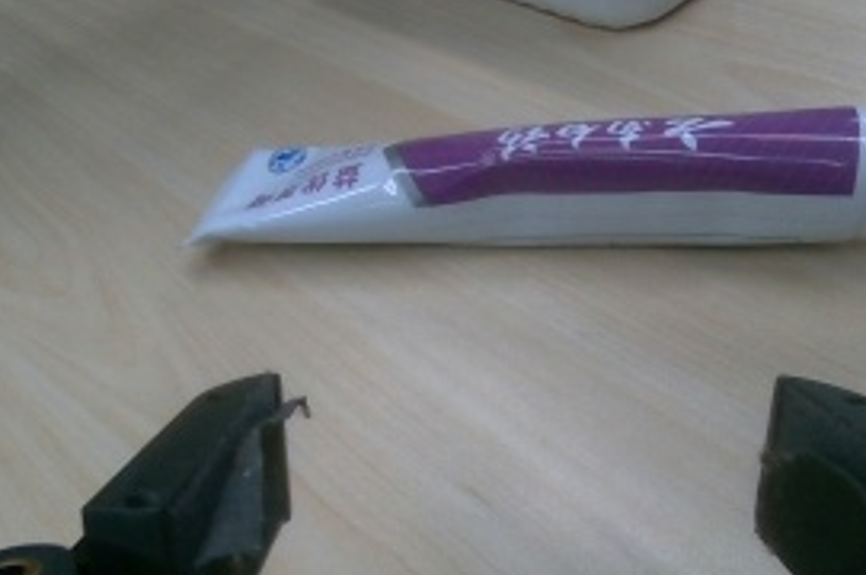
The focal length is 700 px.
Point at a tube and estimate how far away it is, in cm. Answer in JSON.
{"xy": [810, 174], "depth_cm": 15.1}
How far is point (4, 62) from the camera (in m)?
0.32
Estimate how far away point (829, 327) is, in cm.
16.2
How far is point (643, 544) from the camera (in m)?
0.14
